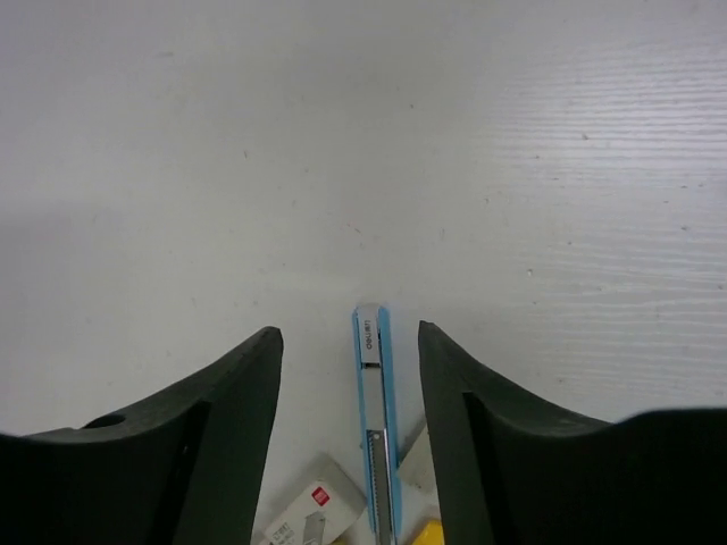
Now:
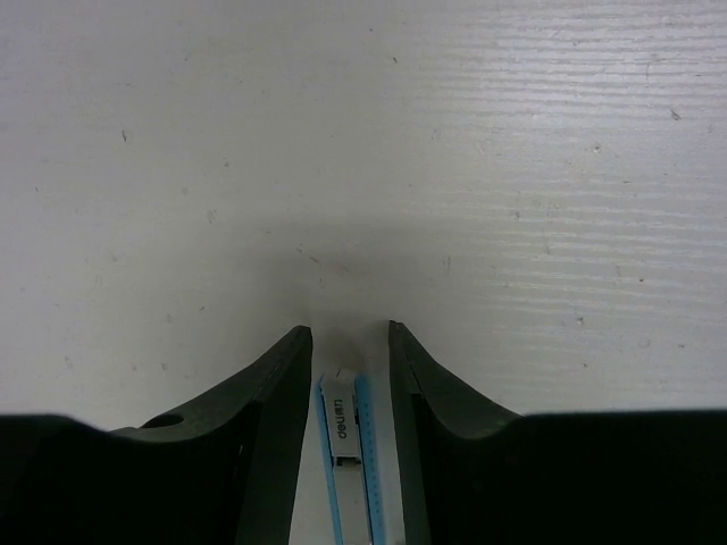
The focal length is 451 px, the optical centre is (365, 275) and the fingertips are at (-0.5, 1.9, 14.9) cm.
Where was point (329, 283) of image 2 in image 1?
[366, 247]
